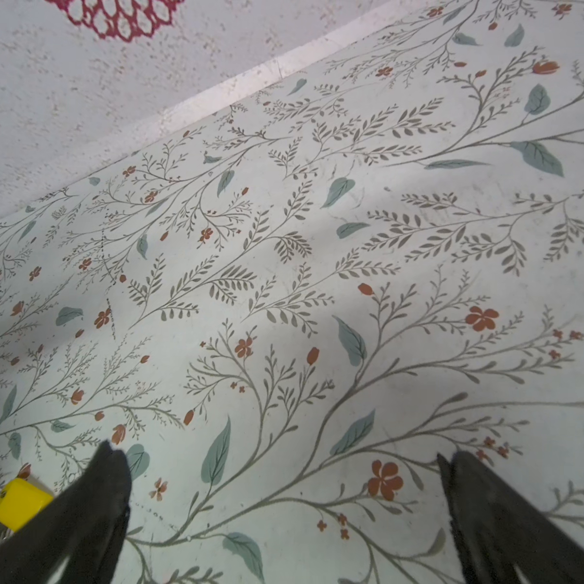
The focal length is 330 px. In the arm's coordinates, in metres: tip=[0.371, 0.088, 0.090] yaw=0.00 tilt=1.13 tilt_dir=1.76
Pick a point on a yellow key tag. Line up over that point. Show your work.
Yellow key tag: at (24, 500)
Spot straight below the gripper: (349, 494)
Offset right in the picture ≈ -0.208 m
Offset up in the picture ≈ 0.004 m
Picture right, in the arm's axes = (cos(yaw), sin(yaw)) = (cos(0.00), sin(0.00)) = (1.000, 0.000)
Picture up, in the arm's axes = (-sin(yaw), cos(yaw)) = (0.000, 1.000)
Move = offset right · picture right + offset up · picture up = -0.208 · (1.000, 0.000) + 0.004 · (0.000, 1.000) = (-0.208, 0.004) m
Target = tip + move = (0.371, 0.088) + (-0.208, 0.004) = (0.163, 0.092) m
Distance to move = √((-0.208)² + 0.004²) = 0.208 m
Lined up before the move (within 0.02 m)? 0.208 ≥ 0.02, so no
